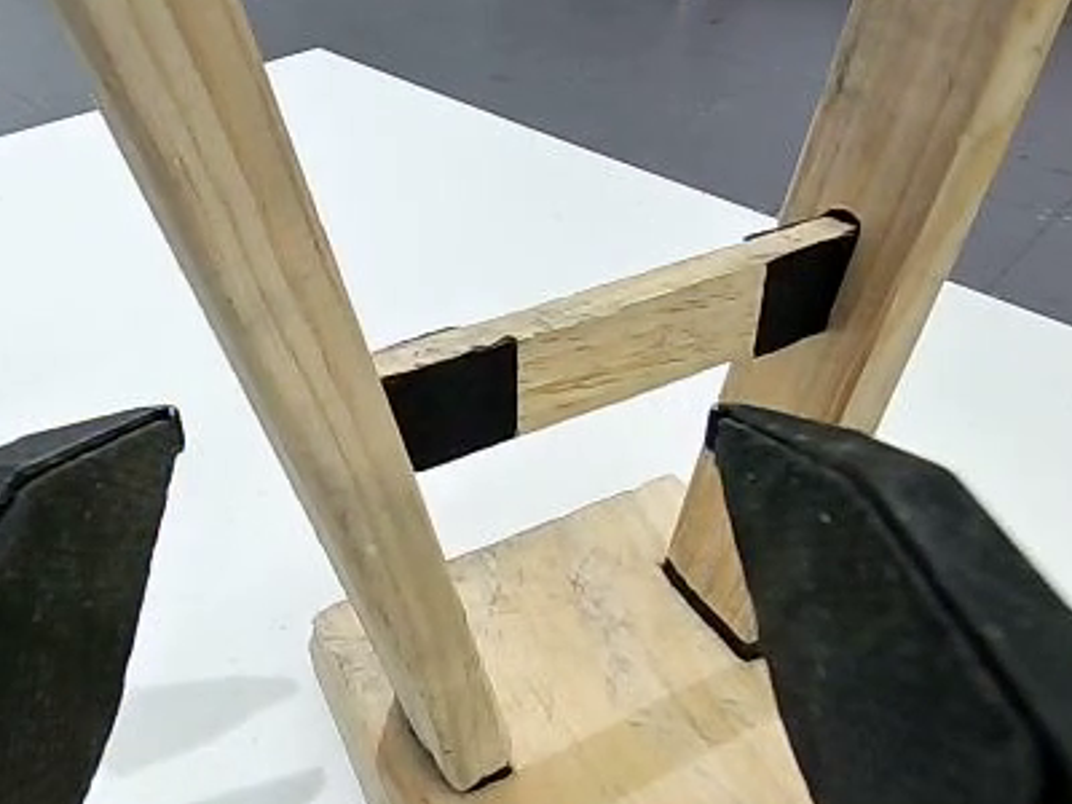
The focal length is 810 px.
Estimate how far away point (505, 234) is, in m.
0.472
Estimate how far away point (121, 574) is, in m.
0.086
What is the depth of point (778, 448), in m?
0.086
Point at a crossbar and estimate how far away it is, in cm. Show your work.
Location: (609, 344)
Endpoints: (613, 281), (650, 391)
Apparent size = sqrt((650 - 613)**2 + (391 - 281)**2) = 116 px
True size ~ 2.4 cm
Distance from the camera = focal length * true size / apparent size = 810 * 2.4 / 116 = 16.8 cm
